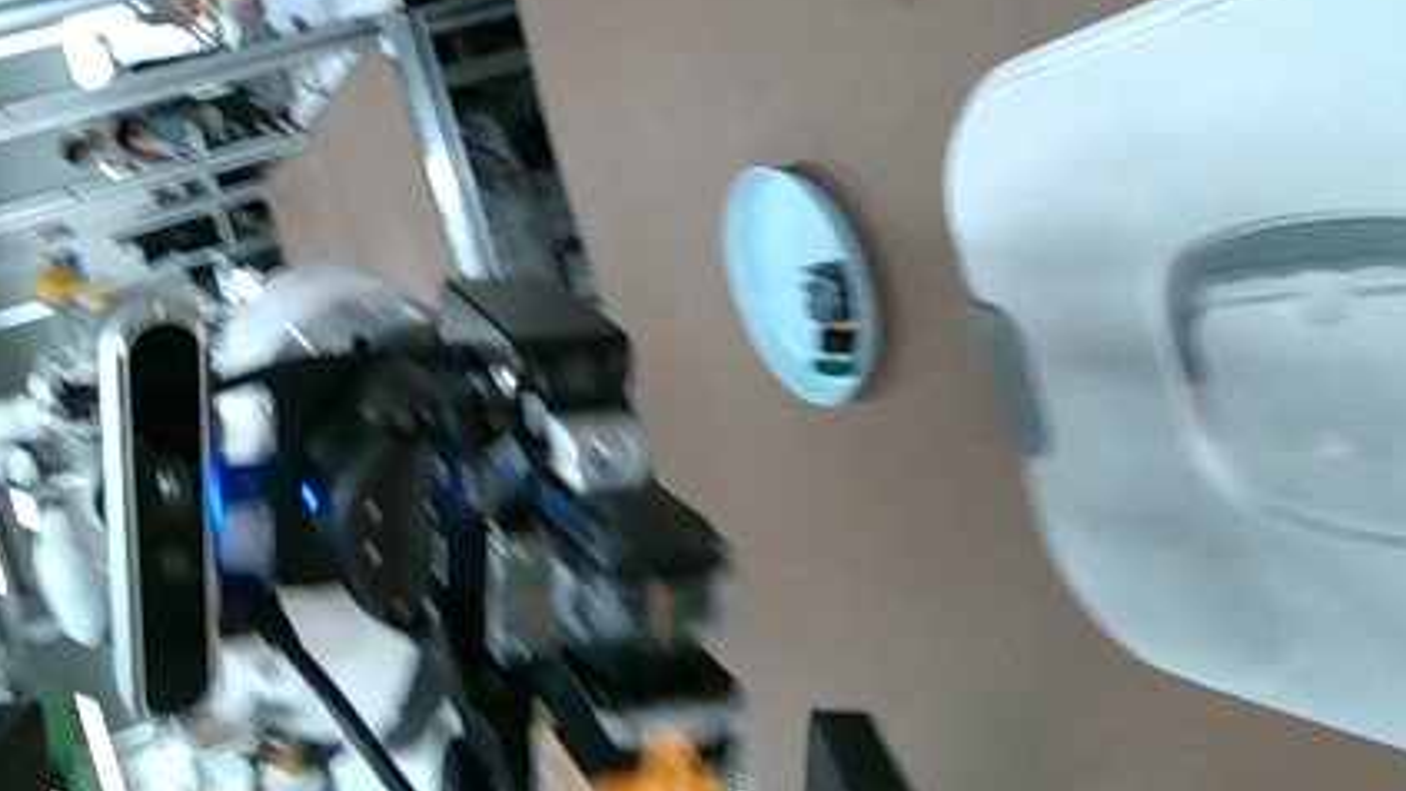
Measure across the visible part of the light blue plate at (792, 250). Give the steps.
Actual size ≈ 19.2 cm
Edges: (772, 166), (832, 404)
Size in the image = √((832 − 772)² + (404 − 166)²) = 245 px
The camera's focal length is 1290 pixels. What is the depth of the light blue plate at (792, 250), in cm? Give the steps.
Depth = focal length × actual size ÷ size in the image = 1290 × 19.2 ÷ 245 = 101.1 cm
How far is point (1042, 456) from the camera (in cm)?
54.6
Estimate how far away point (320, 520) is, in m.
0.280
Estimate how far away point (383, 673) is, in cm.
29.5
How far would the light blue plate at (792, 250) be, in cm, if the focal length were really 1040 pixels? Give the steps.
Depth = focal length × actual size ÷ size in the image = 1040 × 19.2 ÷ 245 = 81.5 cm
